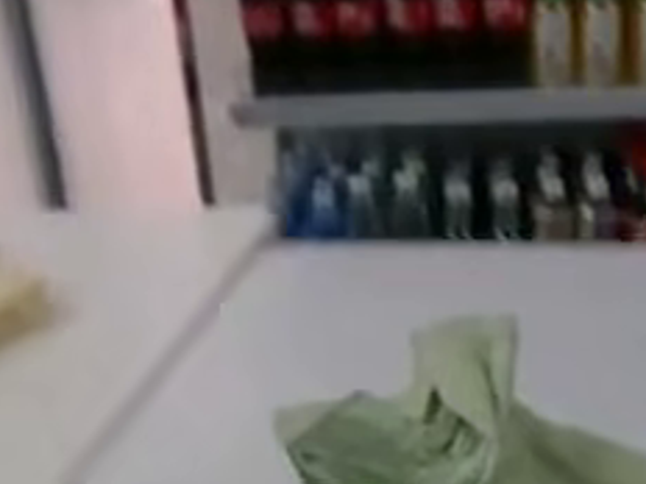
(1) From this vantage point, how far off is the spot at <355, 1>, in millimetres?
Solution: 1308 mm.
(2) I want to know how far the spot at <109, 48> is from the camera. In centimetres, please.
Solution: 205.0 cm.
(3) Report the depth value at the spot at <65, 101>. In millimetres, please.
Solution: 2117 mm.
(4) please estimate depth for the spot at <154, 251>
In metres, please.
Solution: 0.643 m.
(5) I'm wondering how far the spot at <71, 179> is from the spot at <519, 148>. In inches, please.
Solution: 43.8 in.
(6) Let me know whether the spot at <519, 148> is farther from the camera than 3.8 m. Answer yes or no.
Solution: No.
